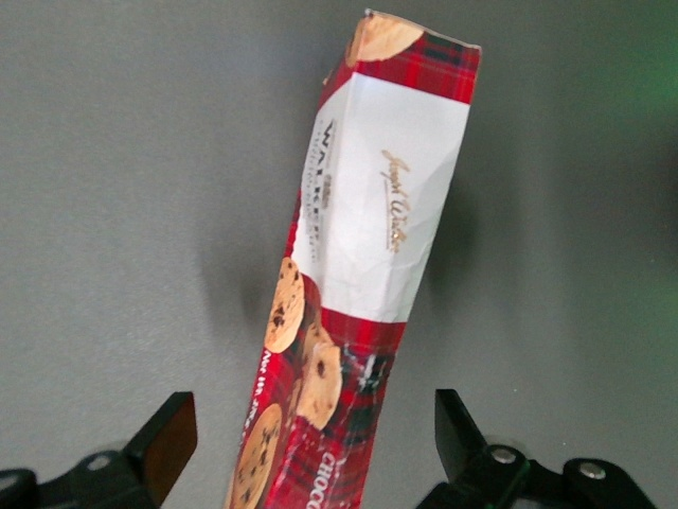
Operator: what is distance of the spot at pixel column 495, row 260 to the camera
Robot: 0.229 m
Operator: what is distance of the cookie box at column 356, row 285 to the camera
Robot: 0.125 m
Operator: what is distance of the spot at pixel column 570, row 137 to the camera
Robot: 0.227 m
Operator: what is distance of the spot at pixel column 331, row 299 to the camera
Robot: 0.129 m
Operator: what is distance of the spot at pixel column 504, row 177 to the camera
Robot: 0.224 m
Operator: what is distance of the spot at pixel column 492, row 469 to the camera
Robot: 0.098 m
